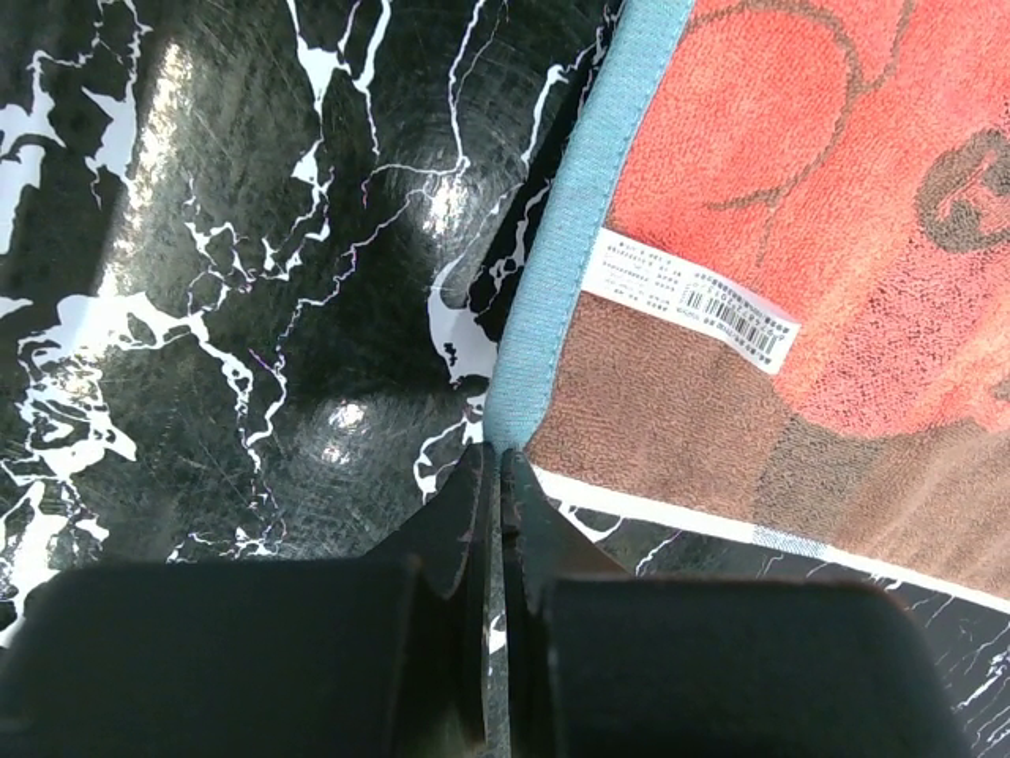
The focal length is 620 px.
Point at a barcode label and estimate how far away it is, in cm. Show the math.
Position in the image: (628, 272)
Opposite edges: (679, 324), (704, 269)
Apparent span = √((704 - 679)² + (324 - 269)²) = 60 px
Real span ≈ 1.6 cm
Distance from the camera = focal length × real span / apparent span = 620 × 1.6 / 60 = 16.5 cm
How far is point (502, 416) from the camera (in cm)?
15.2
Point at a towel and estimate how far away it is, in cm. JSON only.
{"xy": [815, 169], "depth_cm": 16.4}
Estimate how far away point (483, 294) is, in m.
0.157
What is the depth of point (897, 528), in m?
0.239
